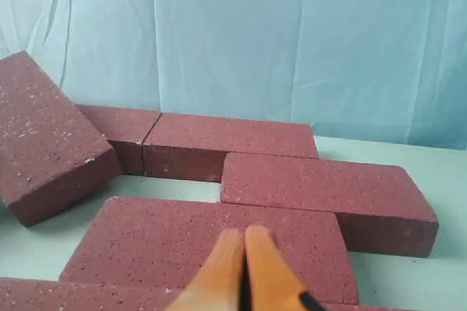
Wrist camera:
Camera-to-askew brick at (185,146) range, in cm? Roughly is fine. 51 centimeters
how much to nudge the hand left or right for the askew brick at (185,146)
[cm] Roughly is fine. 8 centimeters left
